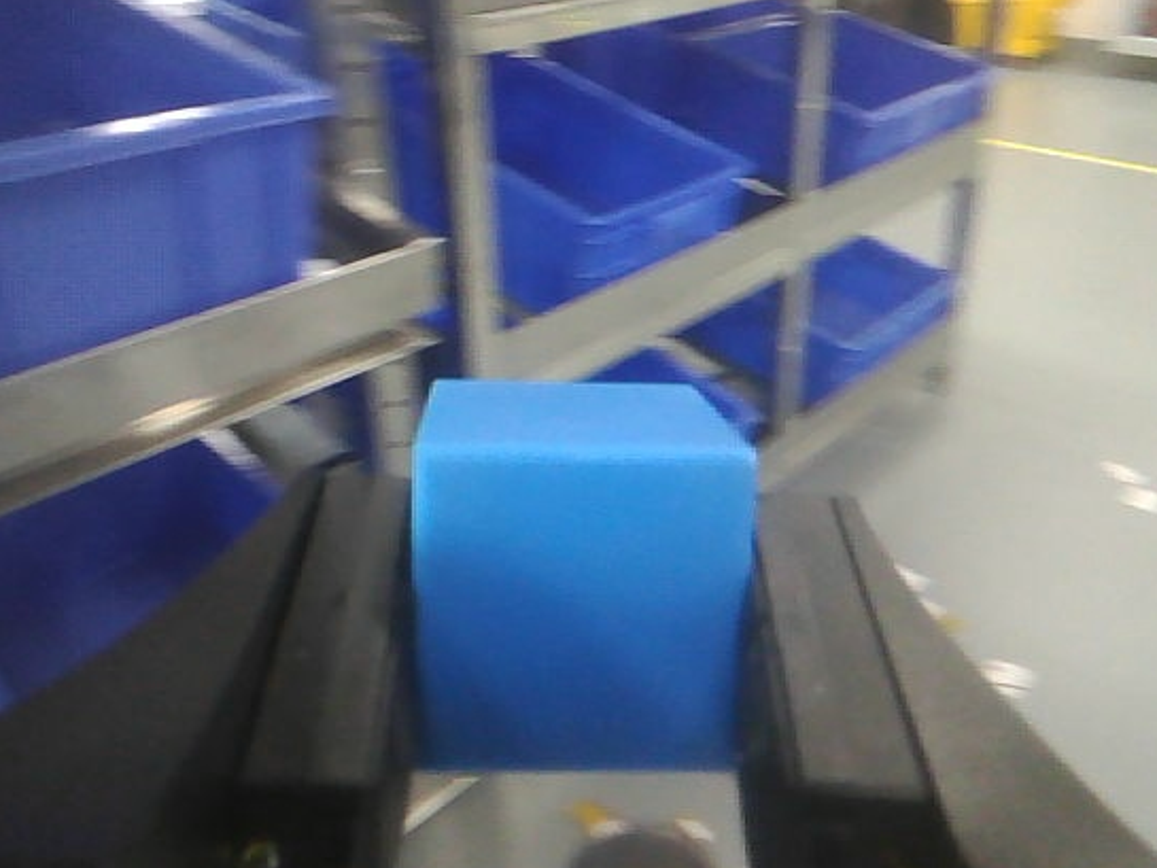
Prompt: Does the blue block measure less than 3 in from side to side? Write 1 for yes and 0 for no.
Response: 1

